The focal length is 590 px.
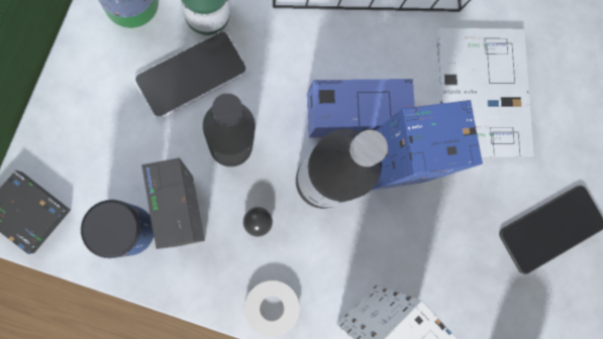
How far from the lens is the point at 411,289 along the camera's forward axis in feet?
2.65

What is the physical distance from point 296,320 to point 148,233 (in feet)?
0.72

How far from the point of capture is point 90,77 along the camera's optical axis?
0.80m

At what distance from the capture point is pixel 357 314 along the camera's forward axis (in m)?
0.75

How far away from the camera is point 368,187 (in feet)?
2.02

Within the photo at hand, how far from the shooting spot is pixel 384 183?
0.74 m

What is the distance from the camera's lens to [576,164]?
85.4 cm

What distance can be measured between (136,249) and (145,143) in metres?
0.16

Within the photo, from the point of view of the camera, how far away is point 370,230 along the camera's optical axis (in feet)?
2.67

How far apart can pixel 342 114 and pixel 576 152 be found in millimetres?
362

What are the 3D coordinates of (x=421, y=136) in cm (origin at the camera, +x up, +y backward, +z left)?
(3.4, -61.9, -12.5)

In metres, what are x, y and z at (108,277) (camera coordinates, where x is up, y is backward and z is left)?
(-0.141, -0.770, 0.250)

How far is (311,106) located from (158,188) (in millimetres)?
252

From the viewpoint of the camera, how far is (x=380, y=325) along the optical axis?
64.0 centimetres

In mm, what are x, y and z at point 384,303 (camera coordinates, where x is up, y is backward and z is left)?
(-157, -699, -97)

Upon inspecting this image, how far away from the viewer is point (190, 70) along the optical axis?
0.81m
